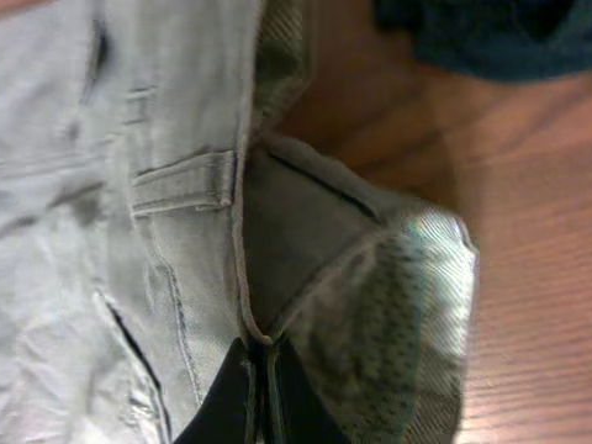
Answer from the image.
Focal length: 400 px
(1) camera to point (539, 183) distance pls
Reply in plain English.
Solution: Point (539, 183) sits about 204 mm away.
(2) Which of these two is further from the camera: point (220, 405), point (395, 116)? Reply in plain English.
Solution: It's point (395, 116).
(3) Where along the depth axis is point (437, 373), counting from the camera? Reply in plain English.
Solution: The depth is 204 mm.
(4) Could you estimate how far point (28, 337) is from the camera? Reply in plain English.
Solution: Looks like 283 mm.
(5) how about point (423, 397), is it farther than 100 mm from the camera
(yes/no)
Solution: yes
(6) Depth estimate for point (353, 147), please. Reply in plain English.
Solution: It's roughly 219 mm from the lens.
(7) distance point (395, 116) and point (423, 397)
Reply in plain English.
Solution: Roughly 143 mm.
